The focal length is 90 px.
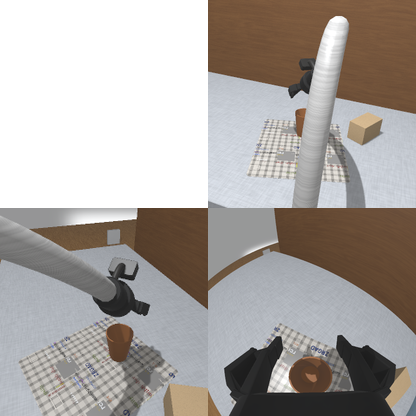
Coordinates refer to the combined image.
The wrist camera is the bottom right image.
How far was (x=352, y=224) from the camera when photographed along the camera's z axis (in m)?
0.28

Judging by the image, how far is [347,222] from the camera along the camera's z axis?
293 mm

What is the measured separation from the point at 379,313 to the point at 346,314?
17.0cm

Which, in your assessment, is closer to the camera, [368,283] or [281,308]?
[281,308]

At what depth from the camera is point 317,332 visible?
0.962 feet

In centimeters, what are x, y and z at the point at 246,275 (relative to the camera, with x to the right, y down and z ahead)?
(-43.8, -24.5, 49.9)

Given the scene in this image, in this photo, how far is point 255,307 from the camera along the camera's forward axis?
345mm

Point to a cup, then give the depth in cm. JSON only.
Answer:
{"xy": [310, 375], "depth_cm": 21.4}

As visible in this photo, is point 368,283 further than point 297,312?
Yes

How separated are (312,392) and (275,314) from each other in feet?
0.91

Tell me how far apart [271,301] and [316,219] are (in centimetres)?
54.3

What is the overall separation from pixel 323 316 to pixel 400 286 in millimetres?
416

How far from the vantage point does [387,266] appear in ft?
1.02

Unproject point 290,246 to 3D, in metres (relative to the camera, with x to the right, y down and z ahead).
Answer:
(-0.189, -0.581, 0.681)

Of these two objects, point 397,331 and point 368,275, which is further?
point 368,275

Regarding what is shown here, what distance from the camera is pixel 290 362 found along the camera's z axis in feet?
0.77

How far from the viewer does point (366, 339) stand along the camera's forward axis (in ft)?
0.91

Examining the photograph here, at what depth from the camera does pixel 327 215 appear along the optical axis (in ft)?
1.03
